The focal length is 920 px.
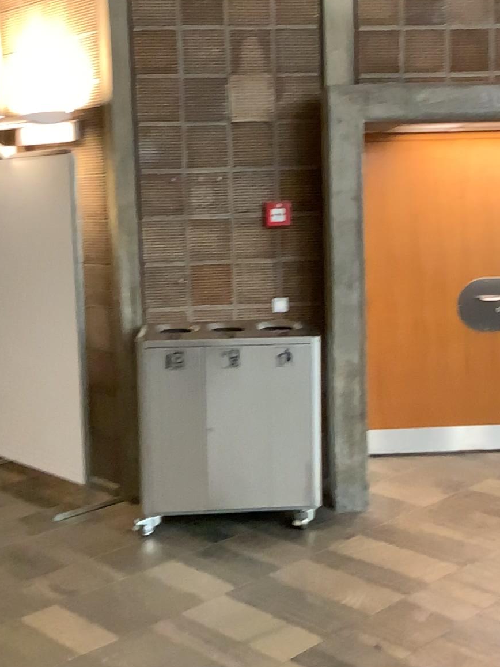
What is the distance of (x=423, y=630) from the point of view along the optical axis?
3548 millimetres

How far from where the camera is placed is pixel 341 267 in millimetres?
4750

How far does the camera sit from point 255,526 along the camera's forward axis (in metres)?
4.72

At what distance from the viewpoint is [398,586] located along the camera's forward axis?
395 centimetres

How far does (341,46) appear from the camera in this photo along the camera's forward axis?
477cm

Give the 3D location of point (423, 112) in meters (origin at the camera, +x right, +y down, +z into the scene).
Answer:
(0.92, -1.17, 4.77)

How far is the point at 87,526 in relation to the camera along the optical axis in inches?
188

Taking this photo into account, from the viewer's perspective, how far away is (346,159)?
4677 millimetres

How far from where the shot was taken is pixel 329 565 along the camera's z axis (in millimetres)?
4194

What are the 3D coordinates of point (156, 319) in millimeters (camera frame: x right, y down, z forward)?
(-505, -79, 4977)

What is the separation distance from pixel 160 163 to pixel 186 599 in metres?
2.31

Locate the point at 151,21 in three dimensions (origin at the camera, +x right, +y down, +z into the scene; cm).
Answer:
(-53, -168, 487)

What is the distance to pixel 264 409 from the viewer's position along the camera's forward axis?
4.61 m
